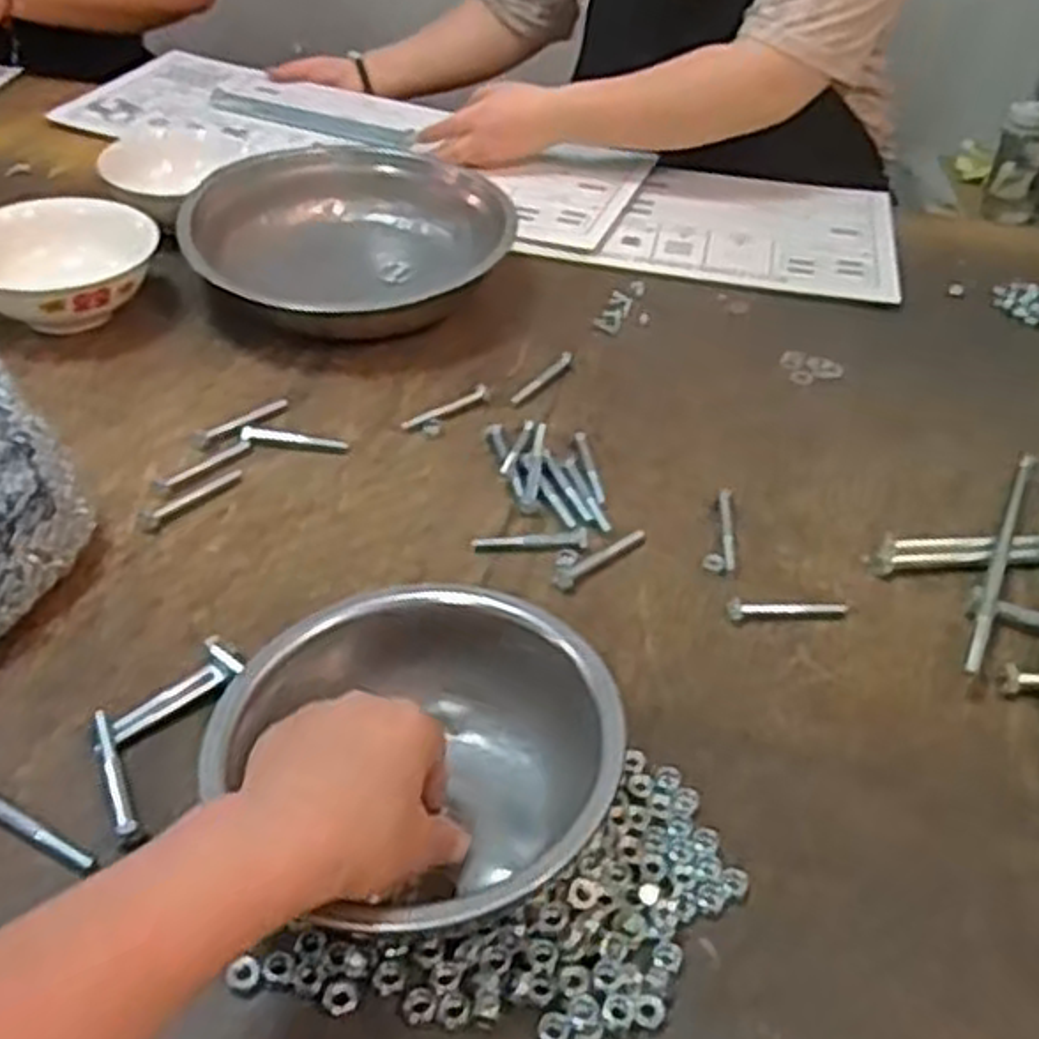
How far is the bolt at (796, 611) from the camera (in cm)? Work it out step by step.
Endpoints: (727, 611), (849, 611)
Physical span: about 7.0 cm
Apparent span = 849 - 727 = 122 px
Focal length: about 1110 px
Depth = focal length * physical span / apparent span = 1110 * 7.0 / 122 = 63.7 cm
